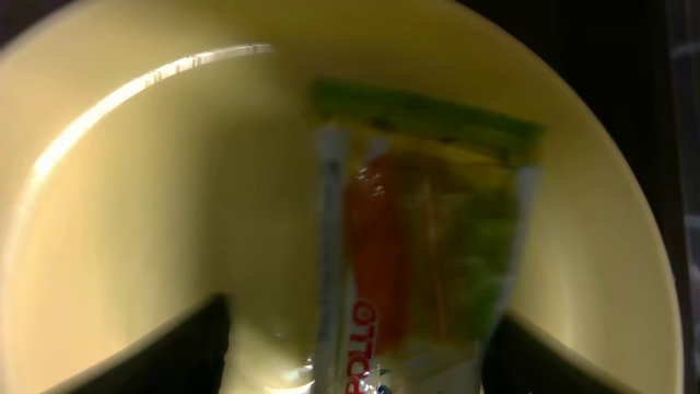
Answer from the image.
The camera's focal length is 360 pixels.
(1) Depth to the green-and-yellow snack wrapper @ (426,241), please. Answer in inches.
Solution: 3.3 inches
(2) What's the camera depth reading for the plate @ (164,164)? Answer in inches.
Solution: 3.9 inches
(3) Tell me the distance between the camera and the spot at pixel (543,119). Answer in inches.
Solution: 3.3 inches
(4) how far away is the spot at pixel (312,364) from the camera in this shot
Answer in inches.
Solution: 3.8 inches
(5) Compute the depth of the spot at pixel (656,252) in camera coordinates. Answer in inches.
Solution: 3.2 inches
(6) How far off is the spot at pixel (394,55) from the plate @ (164,164)? Answer in inches.
Solution: 2.7 inches
(7) Length of the straight line joining the green-and-yellow snack wrapper @ (426,241) and the spot at pixel (95,358)? Answer in inches.
Solution: 4.0 inches
(8) What is the depth value of the spot at pixel (291,189)? Answer in inches.
Solution: 3.8 inches
